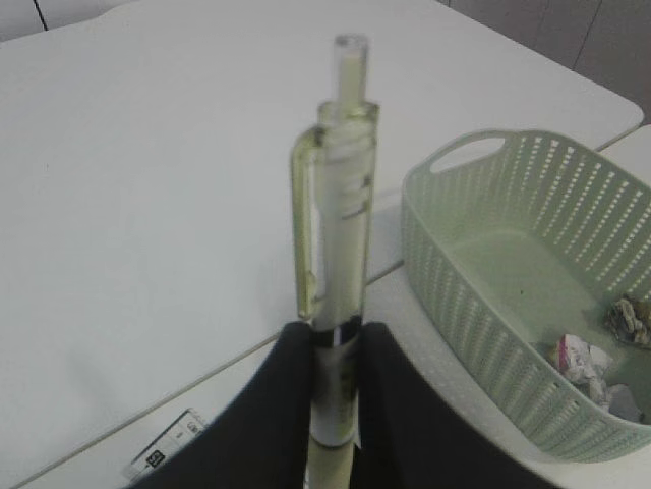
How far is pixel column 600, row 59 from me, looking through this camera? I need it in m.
1.308

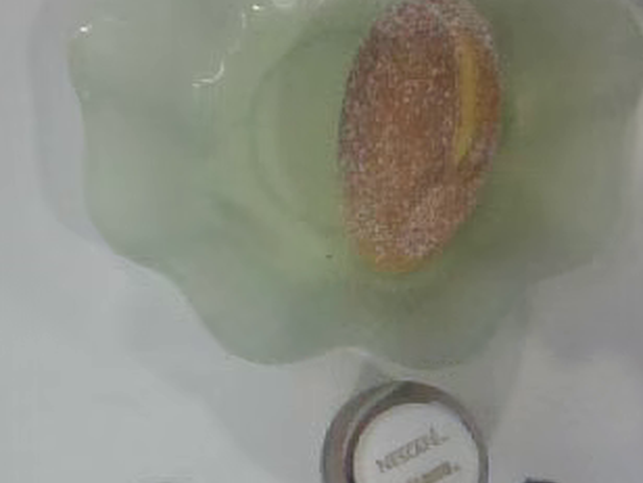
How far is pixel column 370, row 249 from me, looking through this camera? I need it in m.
0.399

